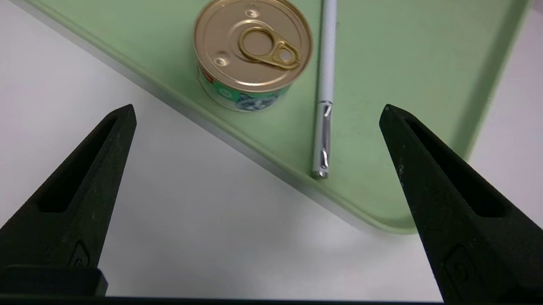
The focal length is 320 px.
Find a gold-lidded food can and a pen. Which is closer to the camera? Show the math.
Gold-lidded food can: at (251, 29), depth ≈ 17.9 cm
Pen: at (328, 11), depth ≈ 22.3 cm
Comparison: 17.9 < 22.3
Closer: gold-lidded food can
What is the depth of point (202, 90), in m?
0.20
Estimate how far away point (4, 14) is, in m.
0.21
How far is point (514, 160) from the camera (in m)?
0.21
